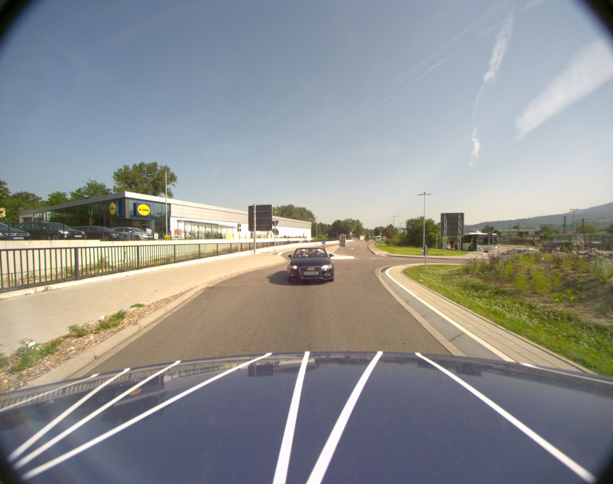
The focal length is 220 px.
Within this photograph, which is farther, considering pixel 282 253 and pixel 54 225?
pixel 282 253

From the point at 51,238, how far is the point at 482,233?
50.7 m

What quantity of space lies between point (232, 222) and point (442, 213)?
41.9 metres

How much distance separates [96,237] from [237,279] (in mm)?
14342

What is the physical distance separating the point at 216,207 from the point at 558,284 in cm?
4826

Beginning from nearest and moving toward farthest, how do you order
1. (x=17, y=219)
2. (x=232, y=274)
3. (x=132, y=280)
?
(x=132, y=280), (x=232, y=274), (x=17, y=219)

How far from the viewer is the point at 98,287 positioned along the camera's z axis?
762 cm

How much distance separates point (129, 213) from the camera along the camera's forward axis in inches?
1220

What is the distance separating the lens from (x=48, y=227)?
13.5m

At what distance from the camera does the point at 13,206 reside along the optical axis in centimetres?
5264

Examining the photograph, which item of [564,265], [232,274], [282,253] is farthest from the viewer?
[282,253]

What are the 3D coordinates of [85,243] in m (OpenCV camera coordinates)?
(-16.12, -0.04, 15.64)

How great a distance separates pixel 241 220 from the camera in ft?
172

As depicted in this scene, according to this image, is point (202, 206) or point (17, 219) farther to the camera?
point (17, 219)

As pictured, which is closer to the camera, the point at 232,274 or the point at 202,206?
the point at 232,274

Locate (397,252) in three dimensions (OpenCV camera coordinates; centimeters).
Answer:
(1436, 122, 3456)

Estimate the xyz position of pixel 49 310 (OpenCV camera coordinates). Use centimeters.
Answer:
(-638, 164, 532)

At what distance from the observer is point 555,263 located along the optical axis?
7035mm

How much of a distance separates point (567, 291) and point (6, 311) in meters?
13.9

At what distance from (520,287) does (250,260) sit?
15987 millimetres

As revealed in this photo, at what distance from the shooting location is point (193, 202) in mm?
40257

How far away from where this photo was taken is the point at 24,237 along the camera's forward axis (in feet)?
41.2

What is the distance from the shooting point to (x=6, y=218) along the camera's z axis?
54.0m
